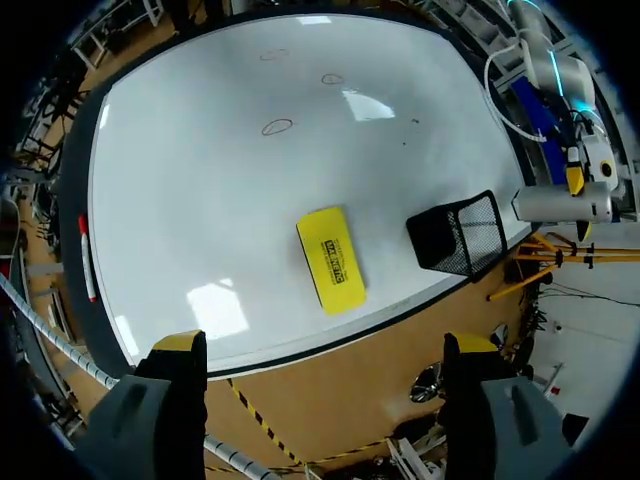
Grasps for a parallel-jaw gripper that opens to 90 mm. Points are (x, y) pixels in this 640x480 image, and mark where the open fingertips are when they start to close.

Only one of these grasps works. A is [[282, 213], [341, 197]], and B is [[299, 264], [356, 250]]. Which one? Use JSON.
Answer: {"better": "B", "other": "slips"}

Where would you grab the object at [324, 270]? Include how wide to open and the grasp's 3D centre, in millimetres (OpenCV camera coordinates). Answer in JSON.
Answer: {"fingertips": [[300, 270], [358, 251]], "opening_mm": 70, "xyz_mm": [5, 18, 236]}

